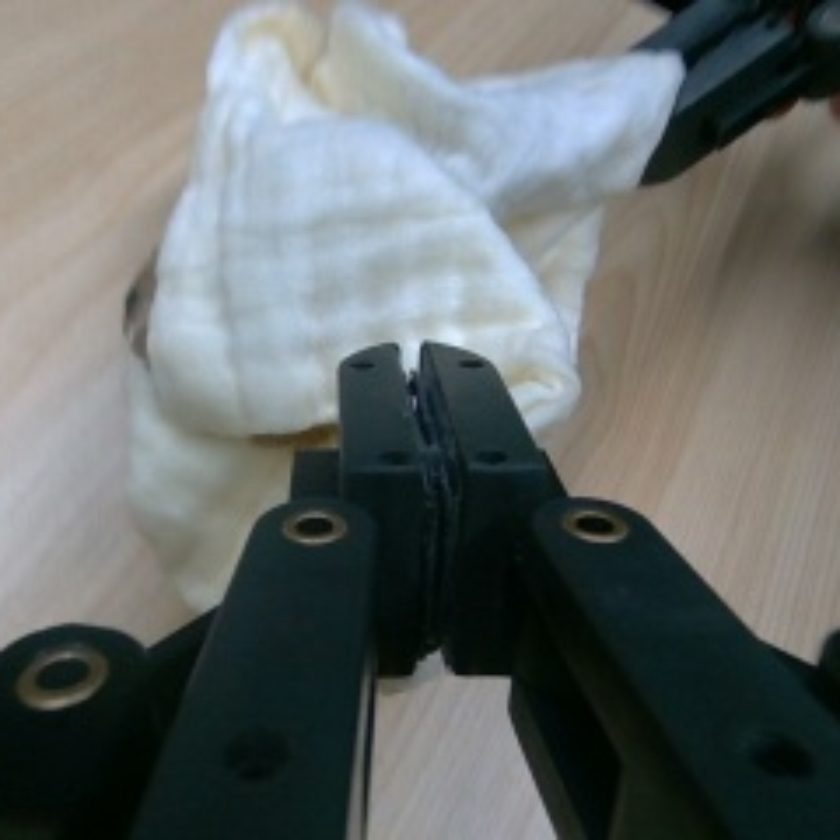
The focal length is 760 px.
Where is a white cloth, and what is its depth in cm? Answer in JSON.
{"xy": [390, 215], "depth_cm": 11.9}
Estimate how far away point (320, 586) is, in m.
0.066
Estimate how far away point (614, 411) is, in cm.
20.8
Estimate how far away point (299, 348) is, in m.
0.123
